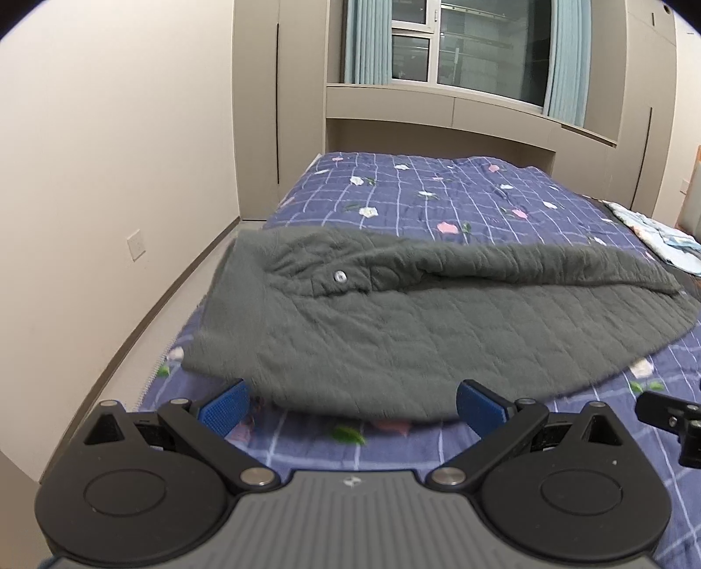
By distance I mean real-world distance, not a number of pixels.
Prompt: Based on this photo, what's the distance between the spot at pixel 362,365 and the spot at pixel 432,113?
Response: 166 cm.

Prompt: How far does the camera sit from the spot at pixel 600,415?
Response: 7 cm.

Prompt: Which is farther from the spot the photo was taken from, the spot at pixel 218,219 or the spot at pixel 133,184?
Response: The spot at pixel 218,219.

Prompt: Estimate the camera's range to the spot at pixel 552,85.
Response: 155 cm.

Prompt: What depth does the camera see the spot at pixel 529,184 at?
Response: 97 cm.

Prompt: Distance of the spot at pixel 362,365 from camera < 20 cm?
Response: Nope.

